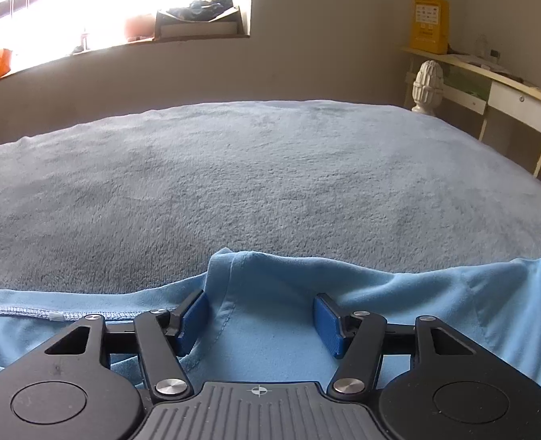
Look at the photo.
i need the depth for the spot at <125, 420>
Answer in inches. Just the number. 1.8
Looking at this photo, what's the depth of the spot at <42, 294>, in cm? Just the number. 14.1
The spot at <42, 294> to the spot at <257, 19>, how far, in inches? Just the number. 46.5
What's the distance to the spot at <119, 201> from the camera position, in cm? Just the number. 23.3
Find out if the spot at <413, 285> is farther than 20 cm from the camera No
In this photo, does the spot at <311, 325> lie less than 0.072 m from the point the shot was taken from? No
